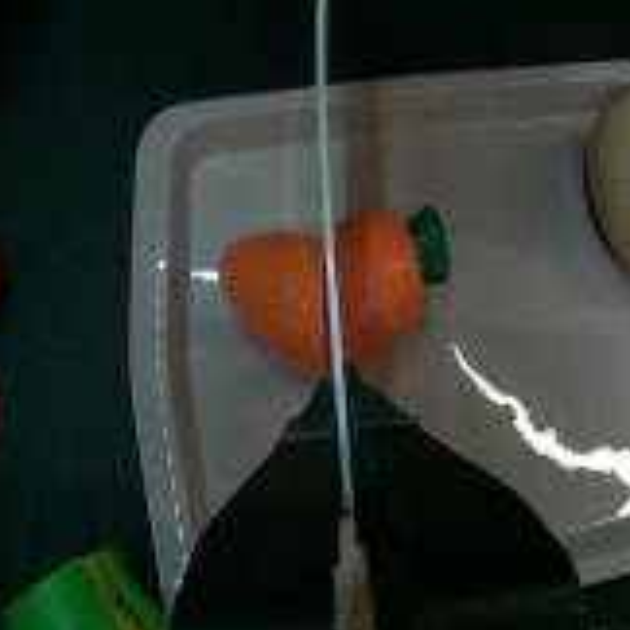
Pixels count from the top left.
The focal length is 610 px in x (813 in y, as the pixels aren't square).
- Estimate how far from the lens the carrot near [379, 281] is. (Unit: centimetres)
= 18.4
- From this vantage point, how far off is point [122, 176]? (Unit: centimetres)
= 22.6
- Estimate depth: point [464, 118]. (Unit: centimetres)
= 24.3
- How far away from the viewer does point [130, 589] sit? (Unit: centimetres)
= 17.1
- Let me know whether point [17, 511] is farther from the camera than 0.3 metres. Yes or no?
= No.
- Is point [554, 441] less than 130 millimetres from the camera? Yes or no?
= No.
